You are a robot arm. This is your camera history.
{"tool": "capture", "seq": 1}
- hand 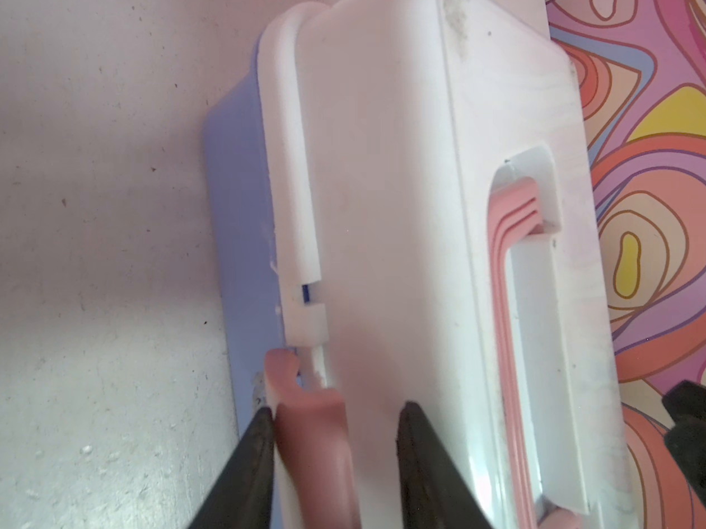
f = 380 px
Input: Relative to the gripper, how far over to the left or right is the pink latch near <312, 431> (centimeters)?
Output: Left by 0.5 cm
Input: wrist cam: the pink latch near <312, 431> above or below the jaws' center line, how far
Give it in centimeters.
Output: Up by 0.7 cm
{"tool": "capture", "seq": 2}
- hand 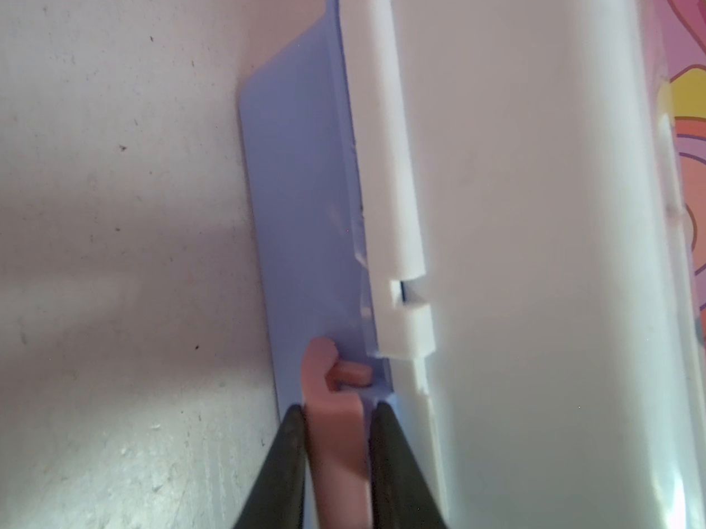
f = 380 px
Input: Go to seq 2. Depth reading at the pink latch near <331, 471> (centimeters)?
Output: 8.4 cm
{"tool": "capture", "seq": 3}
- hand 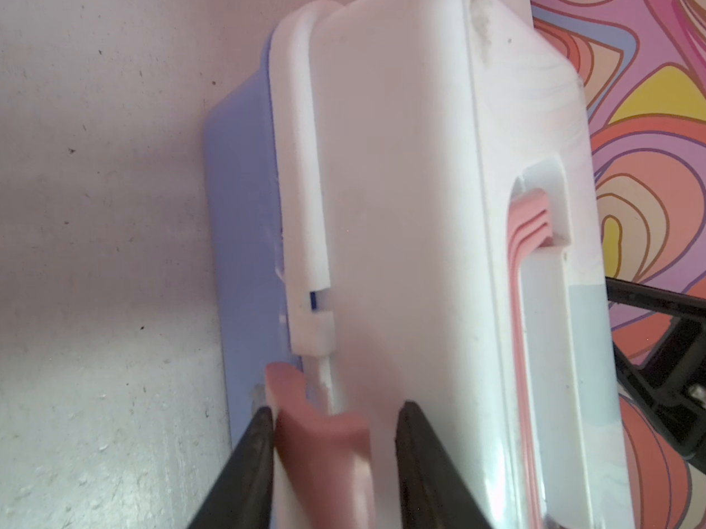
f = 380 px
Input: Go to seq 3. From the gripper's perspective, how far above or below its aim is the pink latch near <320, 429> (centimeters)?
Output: Up by 1.0 cm
